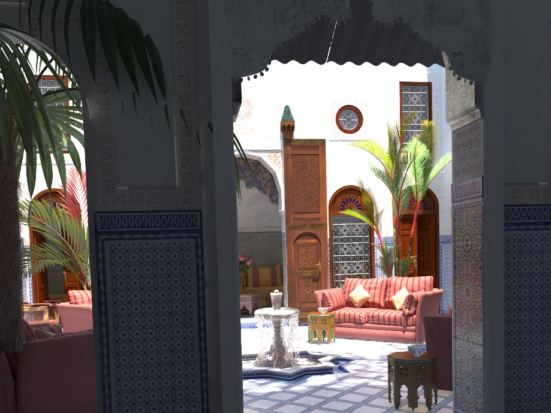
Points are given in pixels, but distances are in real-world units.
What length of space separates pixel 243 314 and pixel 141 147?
228 inches

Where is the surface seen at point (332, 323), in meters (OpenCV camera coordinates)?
(0.63, 1.27, 5.64)

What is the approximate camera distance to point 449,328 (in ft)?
11.3

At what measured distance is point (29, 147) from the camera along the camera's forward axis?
1973 millimetres

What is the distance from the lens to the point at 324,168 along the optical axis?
7254 mm

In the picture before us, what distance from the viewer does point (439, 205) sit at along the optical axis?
753 cm

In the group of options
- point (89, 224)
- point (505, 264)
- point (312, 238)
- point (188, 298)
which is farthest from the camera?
point (312, 238)

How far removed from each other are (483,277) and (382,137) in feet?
17.6

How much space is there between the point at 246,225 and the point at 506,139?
22.8ft

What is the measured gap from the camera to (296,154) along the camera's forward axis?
23.7 feet

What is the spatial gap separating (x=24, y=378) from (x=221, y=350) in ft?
4.54

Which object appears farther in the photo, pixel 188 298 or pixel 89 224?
pixel 188 298

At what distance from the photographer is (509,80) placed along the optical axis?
2.70 meters

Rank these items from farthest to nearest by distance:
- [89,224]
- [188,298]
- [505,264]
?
[505,264]
[188,298]
[89,224]

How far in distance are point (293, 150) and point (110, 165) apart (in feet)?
16.3

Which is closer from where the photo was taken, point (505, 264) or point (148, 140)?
point (148, 140)

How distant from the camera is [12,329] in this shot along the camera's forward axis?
2.58m

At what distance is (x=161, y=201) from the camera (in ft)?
7.82

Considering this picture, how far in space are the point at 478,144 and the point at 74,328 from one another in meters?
4.29

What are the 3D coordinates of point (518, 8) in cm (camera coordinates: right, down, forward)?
(117, -94, 274)

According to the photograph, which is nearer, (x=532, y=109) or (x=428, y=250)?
(x=532, y=109)

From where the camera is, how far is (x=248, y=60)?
2.21 m

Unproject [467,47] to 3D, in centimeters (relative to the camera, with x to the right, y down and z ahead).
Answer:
(81, -66, 236)
